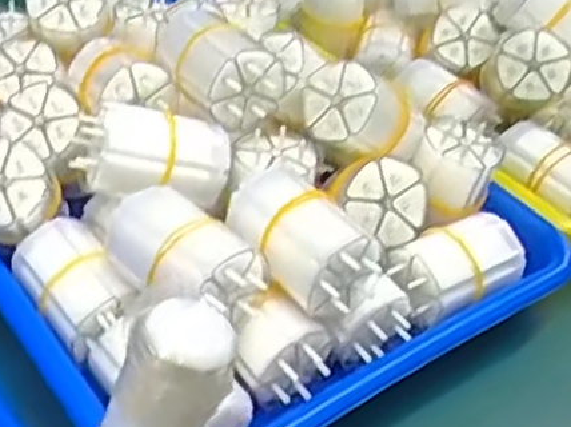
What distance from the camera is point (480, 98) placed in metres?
0.499

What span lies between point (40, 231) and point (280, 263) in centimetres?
10.7

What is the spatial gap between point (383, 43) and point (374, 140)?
0.152 meters

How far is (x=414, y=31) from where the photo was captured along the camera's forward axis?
0.561 metres

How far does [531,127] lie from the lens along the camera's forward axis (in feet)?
1.586

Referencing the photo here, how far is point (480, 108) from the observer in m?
0.490

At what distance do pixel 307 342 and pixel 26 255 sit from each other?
0.124m

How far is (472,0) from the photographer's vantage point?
0.529m

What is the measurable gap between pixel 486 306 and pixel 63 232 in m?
0.189

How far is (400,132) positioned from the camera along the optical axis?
41.0cm

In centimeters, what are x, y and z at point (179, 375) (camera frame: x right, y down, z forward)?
(-1.7, 2.5, 13.7)

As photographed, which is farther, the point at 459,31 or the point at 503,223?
the point at 459,31

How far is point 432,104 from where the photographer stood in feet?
1.639

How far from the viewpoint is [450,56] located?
1.719 ft

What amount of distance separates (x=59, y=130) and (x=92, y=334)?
0.105m

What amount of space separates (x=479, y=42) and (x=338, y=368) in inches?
9.63

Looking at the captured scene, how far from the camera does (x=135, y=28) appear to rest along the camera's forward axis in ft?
1.536

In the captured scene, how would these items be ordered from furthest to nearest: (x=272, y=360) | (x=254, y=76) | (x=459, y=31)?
(x=459, y=31)
(x=254, y=76)
(x=272, y=360)

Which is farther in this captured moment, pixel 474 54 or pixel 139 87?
pixel 474 54

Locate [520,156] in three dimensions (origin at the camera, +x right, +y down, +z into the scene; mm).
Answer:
(127, -31, 479)

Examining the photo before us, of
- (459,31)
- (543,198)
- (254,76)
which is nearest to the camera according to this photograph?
(254,76)

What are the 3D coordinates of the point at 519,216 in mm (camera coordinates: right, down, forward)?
(116, 1, 441)

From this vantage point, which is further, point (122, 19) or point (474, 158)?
point (122, 19)
